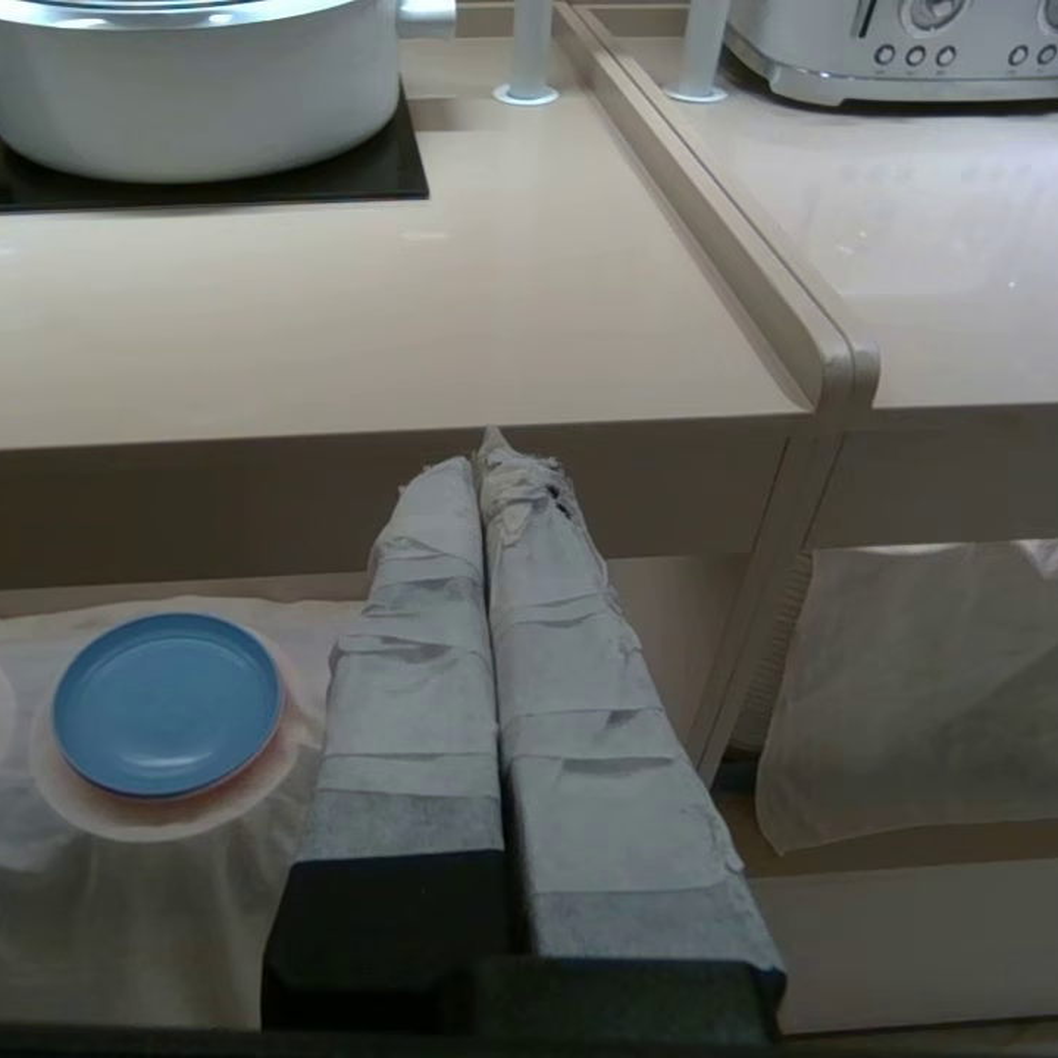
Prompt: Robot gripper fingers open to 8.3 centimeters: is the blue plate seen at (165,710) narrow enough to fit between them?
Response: No

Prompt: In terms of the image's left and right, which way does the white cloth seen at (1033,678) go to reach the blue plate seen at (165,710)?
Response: Left

